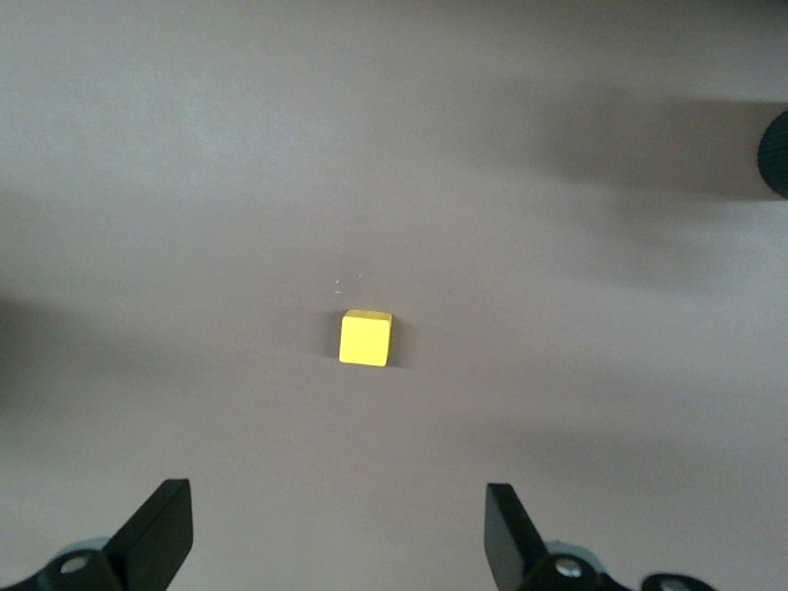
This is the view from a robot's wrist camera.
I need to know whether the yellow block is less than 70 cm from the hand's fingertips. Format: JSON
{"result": true}

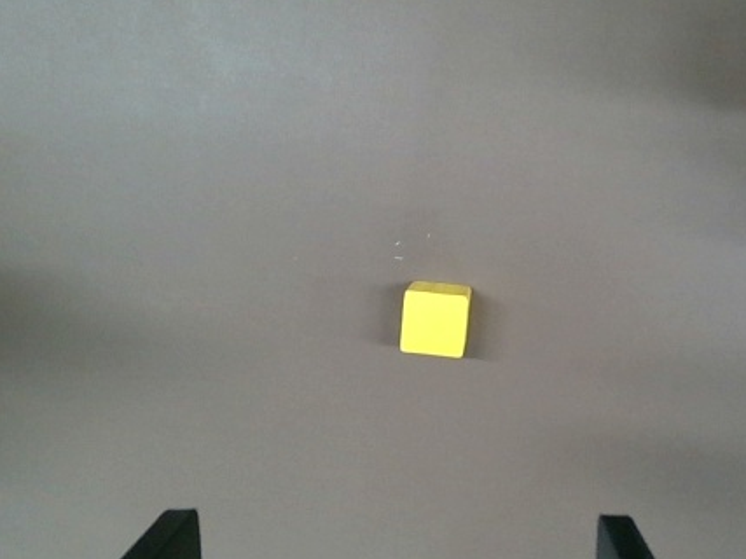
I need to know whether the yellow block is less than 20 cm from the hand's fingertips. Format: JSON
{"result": false}

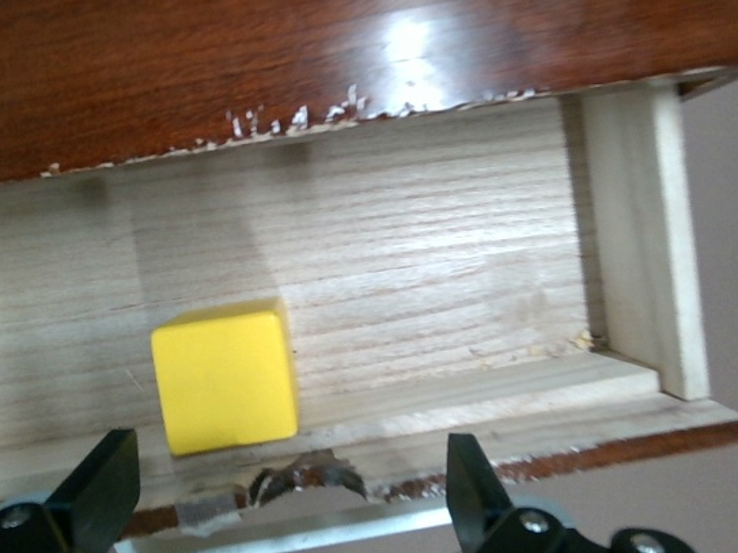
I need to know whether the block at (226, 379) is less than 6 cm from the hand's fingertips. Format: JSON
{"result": true}

